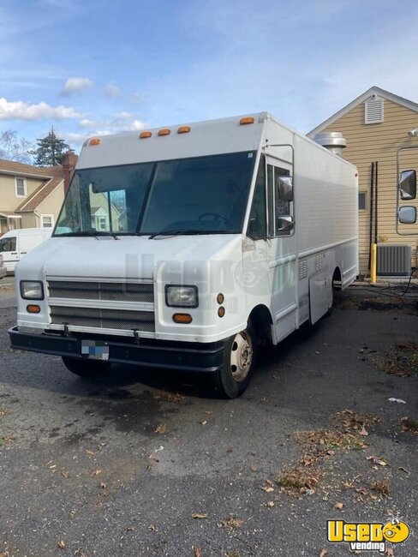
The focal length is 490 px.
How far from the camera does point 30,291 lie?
195 inches

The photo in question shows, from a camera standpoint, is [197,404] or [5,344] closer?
[197,404]

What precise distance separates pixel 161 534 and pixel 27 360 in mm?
4550

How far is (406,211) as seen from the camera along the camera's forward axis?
5980 mm

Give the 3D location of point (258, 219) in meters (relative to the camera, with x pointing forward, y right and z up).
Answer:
(4.95, 0.50, 0.60)

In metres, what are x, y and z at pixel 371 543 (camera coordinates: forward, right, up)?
(2.87, 0.96, -1.56)

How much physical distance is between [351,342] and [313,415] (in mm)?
3053

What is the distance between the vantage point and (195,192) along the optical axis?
496cm

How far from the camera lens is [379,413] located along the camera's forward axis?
4629mm

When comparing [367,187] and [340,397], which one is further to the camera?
[367,187]

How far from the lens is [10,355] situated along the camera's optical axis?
7.18 meters

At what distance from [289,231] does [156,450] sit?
304cm

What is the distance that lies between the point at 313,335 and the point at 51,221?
26.9m

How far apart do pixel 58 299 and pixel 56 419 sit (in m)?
1.18

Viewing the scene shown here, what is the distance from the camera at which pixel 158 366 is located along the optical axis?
4.31 m

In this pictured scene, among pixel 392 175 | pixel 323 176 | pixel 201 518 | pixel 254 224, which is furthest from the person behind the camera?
pixel 392 175

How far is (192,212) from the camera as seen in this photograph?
4.91m

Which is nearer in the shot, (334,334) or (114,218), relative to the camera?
(114,218)

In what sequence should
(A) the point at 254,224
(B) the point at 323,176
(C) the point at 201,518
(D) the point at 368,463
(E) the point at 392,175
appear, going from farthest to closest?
(E) the point at 392,175, (B) the point at 323,176, (A) the point at 254,224, (D) the point at 368,463, (C) the point at 201,518

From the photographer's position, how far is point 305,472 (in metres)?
3.59

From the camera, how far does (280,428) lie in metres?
4.36

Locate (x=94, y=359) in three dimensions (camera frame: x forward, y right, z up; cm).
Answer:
(464, -109, -77)

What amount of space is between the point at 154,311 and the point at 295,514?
1999 millimetres
